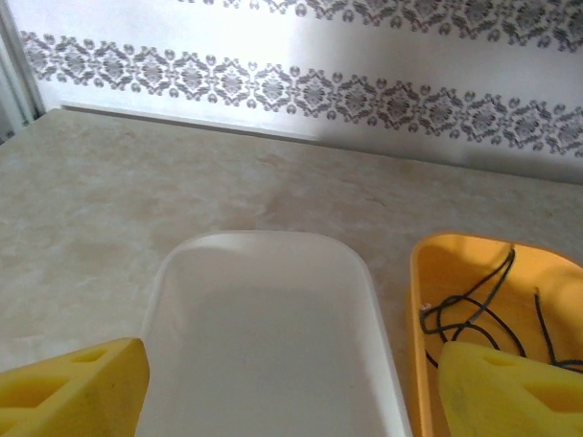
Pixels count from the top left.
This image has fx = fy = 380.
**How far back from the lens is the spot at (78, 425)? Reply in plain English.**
The range from the camera to the spot at (78, 425) is 66 millimeters.

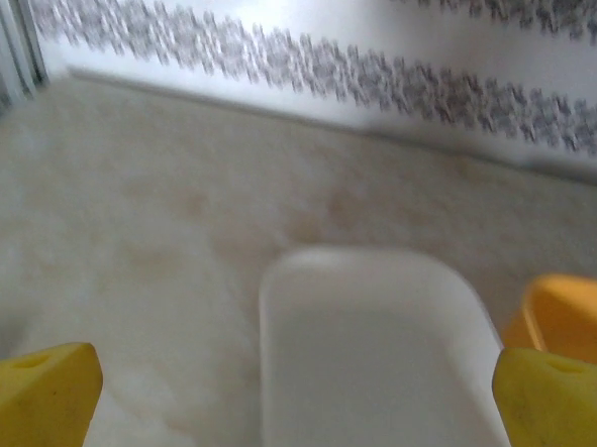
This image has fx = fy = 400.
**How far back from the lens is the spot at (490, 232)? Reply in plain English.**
The range from the camera to the spot at (490, 232) is 451 millimeters.

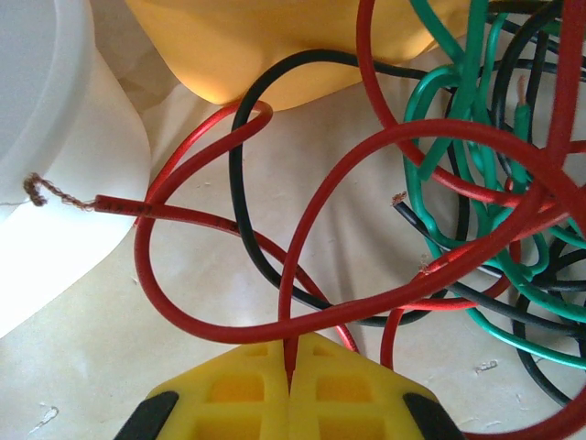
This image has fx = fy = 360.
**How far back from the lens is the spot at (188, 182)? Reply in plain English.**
The range from the camera to the spot at (188, 182) is 131 millimeters.

